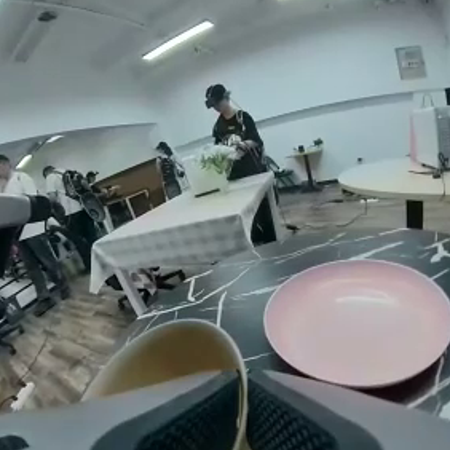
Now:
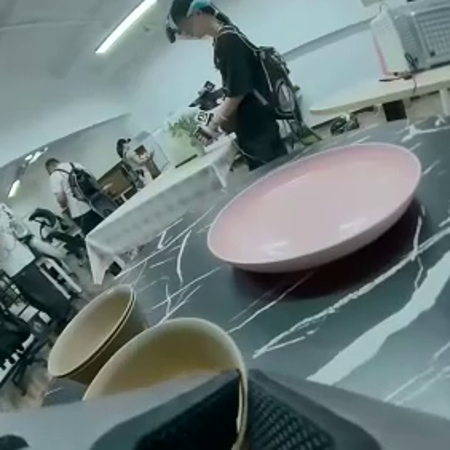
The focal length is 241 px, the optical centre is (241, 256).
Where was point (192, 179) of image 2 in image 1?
[217, 222]
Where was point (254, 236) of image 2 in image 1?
[302, 332]
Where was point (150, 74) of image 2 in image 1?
[186, 92]
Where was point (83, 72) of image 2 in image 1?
[124, 73]
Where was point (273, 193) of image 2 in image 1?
[317, 287]
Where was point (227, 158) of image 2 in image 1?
[253, 207]
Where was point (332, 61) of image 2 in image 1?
[358, 124]
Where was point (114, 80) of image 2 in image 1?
[150, 88]
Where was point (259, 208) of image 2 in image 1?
[303, 299]
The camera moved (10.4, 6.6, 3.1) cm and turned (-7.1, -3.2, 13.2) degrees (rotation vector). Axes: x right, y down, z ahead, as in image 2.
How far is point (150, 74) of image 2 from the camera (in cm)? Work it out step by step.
Same point in image 1: (186, 92)
Lens distortion: too large to triangulate
Depth by eye ≈ 393.7 cm
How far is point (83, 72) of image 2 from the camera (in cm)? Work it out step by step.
Same point in image 1: (124, 73)
Lens distortion: too large to triangulate
Depth by eye ≈ 357.7 cm
